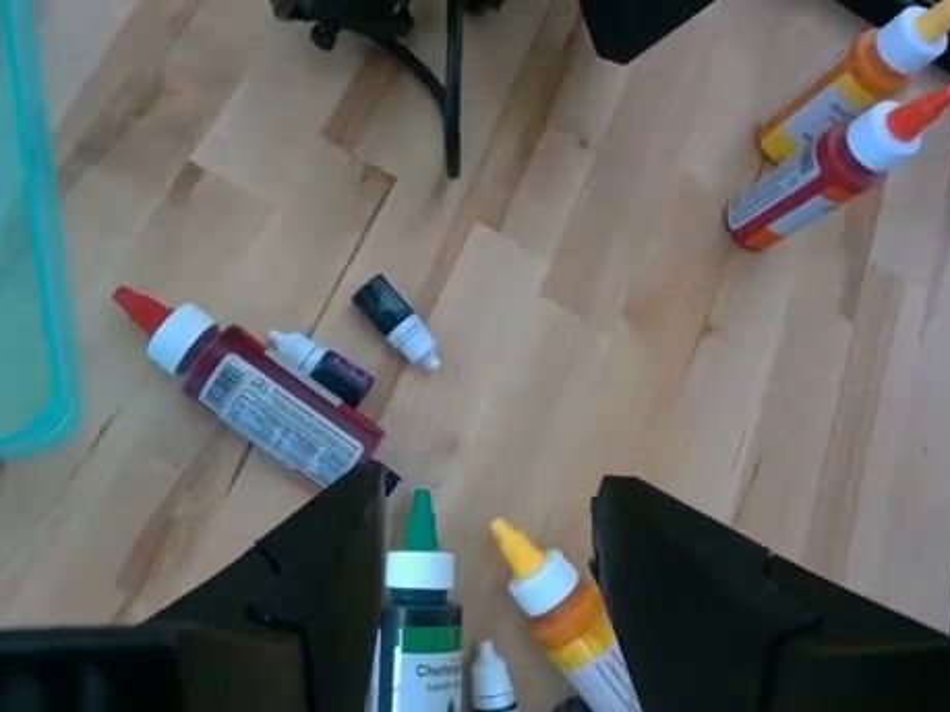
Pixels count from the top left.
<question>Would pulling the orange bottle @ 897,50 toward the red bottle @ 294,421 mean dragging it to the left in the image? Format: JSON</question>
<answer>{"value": "yes"}</answer>
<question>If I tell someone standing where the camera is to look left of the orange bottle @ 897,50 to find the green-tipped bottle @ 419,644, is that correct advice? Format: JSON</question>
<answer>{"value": "yes"}</answer>
